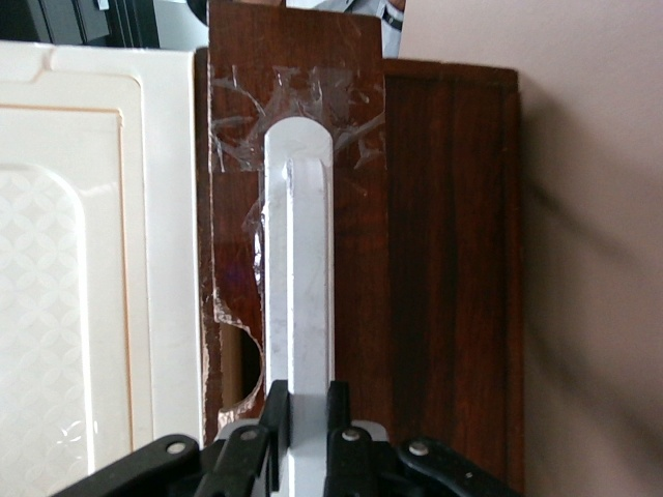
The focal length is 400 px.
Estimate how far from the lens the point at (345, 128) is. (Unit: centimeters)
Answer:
18.3 centimeters
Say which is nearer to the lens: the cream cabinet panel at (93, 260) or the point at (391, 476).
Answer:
the point at (391, 476)
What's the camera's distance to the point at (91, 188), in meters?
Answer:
0.221 meters
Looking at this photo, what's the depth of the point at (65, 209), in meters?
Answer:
0.220 meters
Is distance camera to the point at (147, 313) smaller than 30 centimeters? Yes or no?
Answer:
yes
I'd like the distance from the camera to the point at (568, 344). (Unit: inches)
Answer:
8.9 inches
